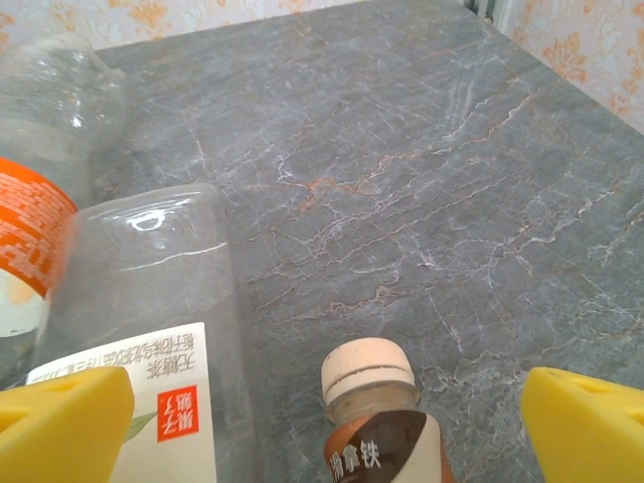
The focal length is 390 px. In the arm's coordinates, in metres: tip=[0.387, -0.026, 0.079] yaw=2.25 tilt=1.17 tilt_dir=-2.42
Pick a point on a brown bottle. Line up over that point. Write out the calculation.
Brown bottle: at (383, 442)
Spot straight below the gripper: (337, 425)
Offset right in the picture ≈ 0.013 m
Offset up in the picture ≈ -0.006 m
Picture right, in the arm's axes = (cos(yaw), sin(yaw)) = (cos(2.25), sin(2.25)) = (-0.628, 0.778)
Picture up, in the arm's axes = (-sin(yaw), cos(yaw)) = (-0.778, -0.628)
Move = offset right × picture right + offset up × picture up = 0.013 × (-0.628, 0.778) + (-0.006) × (-0.778, -0.628) = (-0.003, 0.014) m
Goal = tip + move = (0.387, -0.026) + (-0.003, 0.014) = (0.384, -0.012) m
Distance to move = √((-0.003)² + 0.014²) = 0.014 m
Lined up before the move (within 0.02 m)? 0.014 < 0.02, so yes
